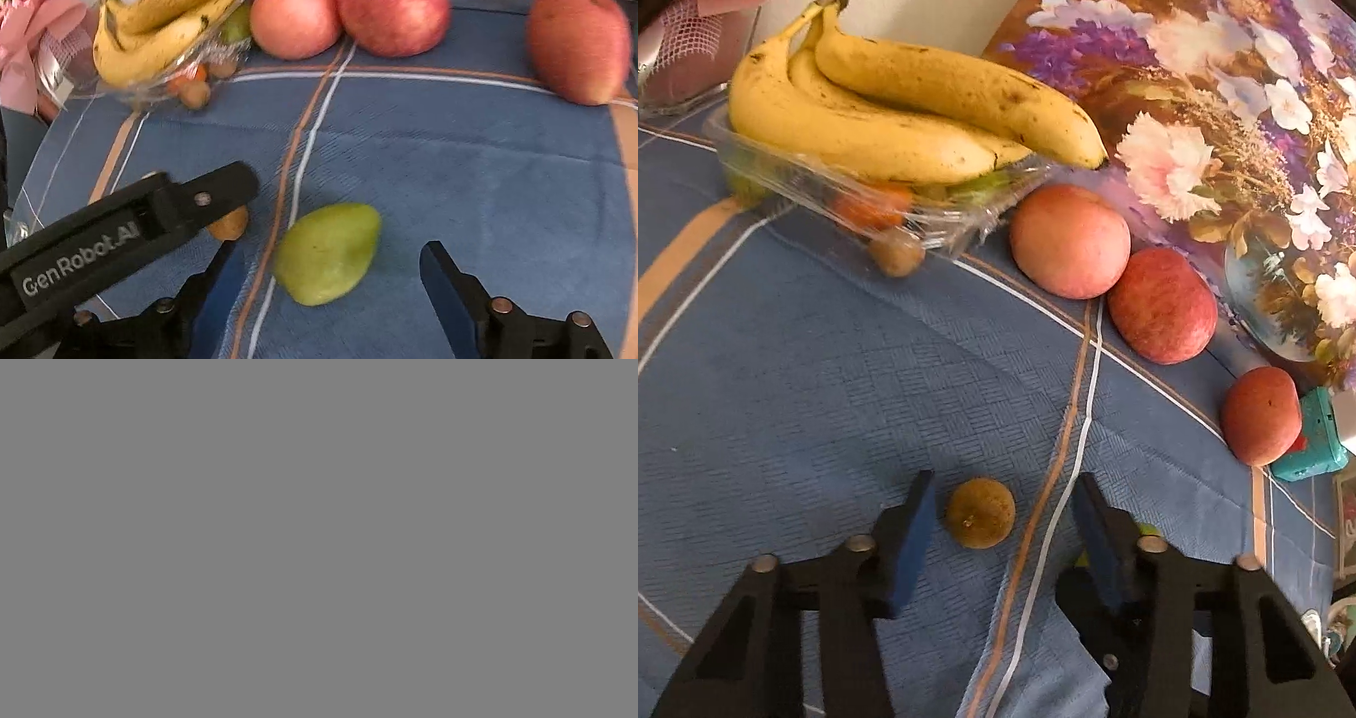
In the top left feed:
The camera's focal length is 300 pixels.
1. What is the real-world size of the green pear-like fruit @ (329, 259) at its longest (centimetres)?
Approximately 5.4 centimeters
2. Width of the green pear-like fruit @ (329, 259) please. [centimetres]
Approximately 3.8 centimeters
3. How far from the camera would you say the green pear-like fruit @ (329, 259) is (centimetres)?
Approximately 11.8 centimeters
